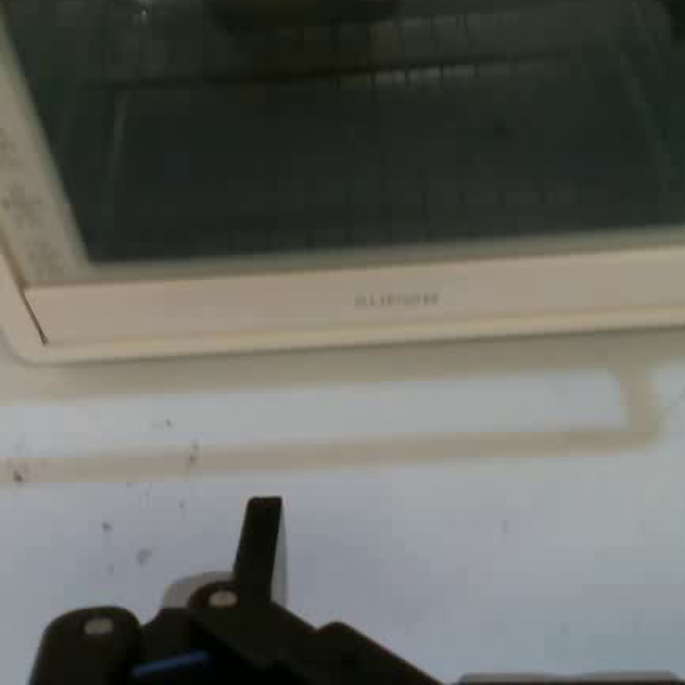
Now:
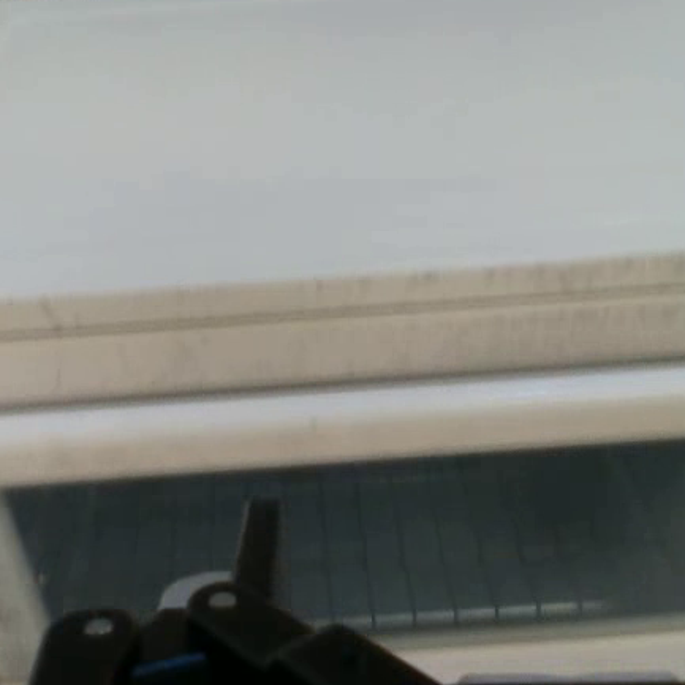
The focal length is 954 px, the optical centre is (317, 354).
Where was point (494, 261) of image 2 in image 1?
out of view
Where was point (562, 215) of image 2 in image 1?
out of view
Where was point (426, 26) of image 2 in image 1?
out of view
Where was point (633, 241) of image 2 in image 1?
out of view
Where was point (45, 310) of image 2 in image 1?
out of view
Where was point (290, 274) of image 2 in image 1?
out of view
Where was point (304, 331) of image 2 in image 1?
out of view
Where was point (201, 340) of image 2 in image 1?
out of view
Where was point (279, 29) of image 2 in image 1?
out of view
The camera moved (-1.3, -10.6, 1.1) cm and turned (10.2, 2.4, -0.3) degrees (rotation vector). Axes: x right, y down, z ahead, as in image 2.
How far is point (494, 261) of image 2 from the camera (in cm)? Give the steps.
In image 1: out of view, so can't triangulate
Depth by eye ~ 34.9 cm
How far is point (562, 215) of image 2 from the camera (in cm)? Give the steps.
In image 1: out of view, so can't triangulate
Depth by eye ~ 36.7 cm
